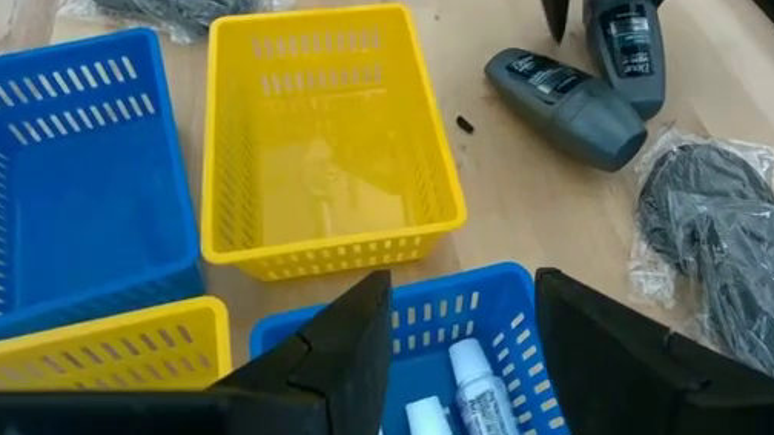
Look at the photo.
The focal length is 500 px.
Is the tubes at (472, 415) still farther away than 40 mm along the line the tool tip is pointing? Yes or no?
Yes.
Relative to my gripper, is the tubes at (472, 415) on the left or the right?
Right.
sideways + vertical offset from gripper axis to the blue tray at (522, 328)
34 mm right, 64 mm down.
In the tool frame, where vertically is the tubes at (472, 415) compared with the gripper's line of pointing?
101 mm down.
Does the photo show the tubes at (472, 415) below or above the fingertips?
Below.
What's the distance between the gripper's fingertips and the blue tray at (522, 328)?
About 107 mm.
